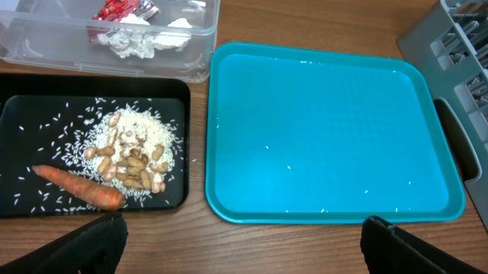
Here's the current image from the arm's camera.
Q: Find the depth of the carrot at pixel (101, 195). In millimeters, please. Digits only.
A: 294
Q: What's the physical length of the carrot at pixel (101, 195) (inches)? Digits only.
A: 4.7
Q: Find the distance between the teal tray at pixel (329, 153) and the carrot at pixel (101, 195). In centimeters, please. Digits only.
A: 32.9
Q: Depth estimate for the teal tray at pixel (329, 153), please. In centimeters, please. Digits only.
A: 39.9
